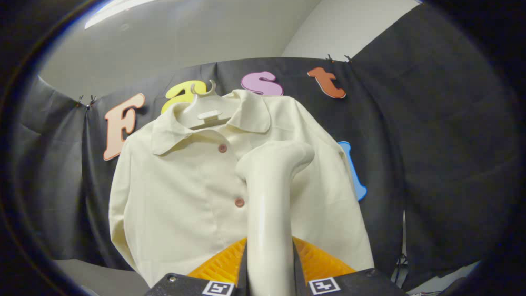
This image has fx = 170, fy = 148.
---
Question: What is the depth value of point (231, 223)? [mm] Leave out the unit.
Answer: 220

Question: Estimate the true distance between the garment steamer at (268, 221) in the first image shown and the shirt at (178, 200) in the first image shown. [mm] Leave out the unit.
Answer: 178

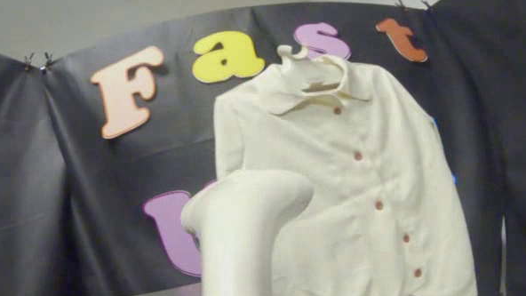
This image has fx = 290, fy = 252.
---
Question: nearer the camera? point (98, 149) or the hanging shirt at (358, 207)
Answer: hanging shirt at (358, 207)

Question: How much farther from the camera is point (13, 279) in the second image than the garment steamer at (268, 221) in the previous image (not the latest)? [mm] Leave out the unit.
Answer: 307

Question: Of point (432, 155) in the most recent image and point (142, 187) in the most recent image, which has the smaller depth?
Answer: point (432, 155) in the most recent image

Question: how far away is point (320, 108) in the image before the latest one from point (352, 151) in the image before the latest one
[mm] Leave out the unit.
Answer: 281

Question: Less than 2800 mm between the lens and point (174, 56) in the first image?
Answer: yes

